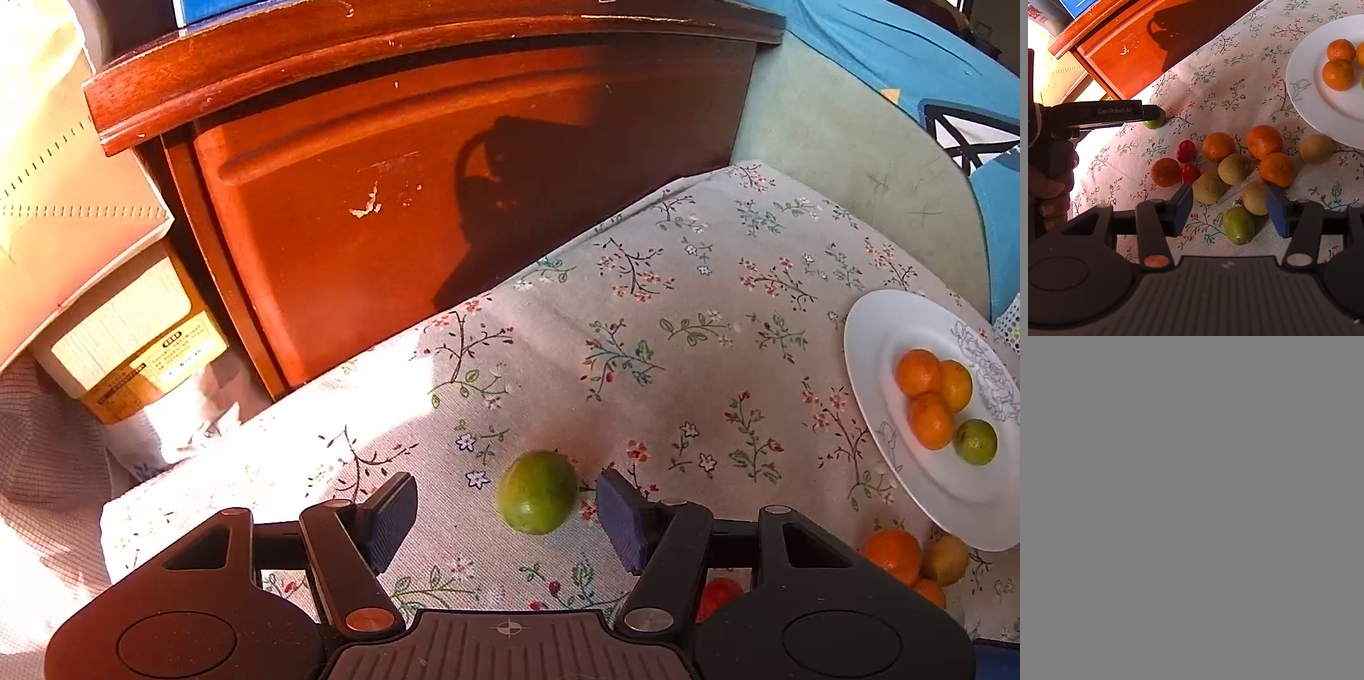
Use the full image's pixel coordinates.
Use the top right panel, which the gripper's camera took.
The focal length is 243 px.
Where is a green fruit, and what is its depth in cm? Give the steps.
Position in the image: (1238, 225)
Endpoints: (1223, 229), (1255, 222)
Apparent span = √((1255 − 1223)² + (229 − 222)²) = 33 px
Actual span ≈ 2.5 cm
Distance = focal length × actual span / apparent span = 243 × 2.5 / 33 = 18.4 cm
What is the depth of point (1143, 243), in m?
0.064
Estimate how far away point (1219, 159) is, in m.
0.229
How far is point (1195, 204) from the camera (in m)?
0.225
